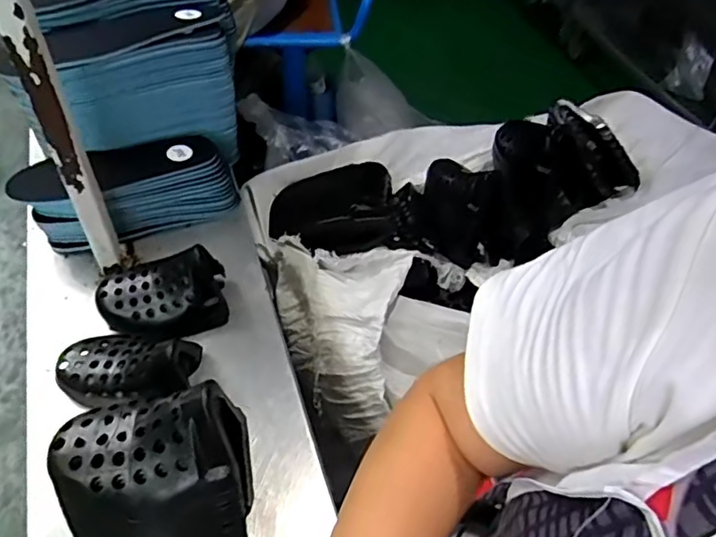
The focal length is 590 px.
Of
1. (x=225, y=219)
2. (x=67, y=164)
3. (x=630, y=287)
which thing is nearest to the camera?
(x=630, y=287)

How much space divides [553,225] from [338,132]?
45.5 centimetres

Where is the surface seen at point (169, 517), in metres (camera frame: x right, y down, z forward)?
(-0.129, 0.170, 0.404)

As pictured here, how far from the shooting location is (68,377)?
1.695 ft

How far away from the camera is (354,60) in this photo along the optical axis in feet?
4.199

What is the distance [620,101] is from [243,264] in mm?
700

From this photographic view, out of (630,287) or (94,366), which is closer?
(630,287)

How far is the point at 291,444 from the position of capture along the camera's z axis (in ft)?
1.731

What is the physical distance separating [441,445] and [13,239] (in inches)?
22.18

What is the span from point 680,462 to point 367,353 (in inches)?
20.44

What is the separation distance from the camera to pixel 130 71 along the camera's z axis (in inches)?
22.76

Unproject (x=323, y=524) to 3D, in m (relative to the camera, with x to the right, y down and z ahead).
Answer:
(-0.029, 0.214, 0.494)

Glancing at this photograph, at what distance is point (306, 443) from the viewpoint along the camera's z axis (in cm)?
53.0

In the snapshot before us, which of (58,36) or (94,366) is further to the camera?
(58,36)

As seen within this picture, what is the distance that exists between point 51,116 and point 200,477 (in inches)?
11.88

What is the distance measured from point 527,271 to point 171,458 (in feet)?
0.827

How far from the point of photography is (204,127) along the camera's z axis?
2.209ft

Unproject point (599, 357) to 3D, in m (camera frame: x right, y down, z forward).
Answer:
(0.098, 0.036, 0.241)

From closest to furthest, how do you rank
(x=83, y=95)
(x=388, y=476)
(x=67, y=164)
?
(x=388, y=476) → (x=67, y=164) → (x=83, y=95)

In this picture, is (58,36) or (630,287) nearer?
(630,287)

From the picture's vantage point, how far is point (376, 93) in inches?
53.62

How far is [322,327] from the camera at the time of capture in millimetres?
739

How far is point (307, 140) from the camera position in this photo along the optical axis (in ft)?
3.563
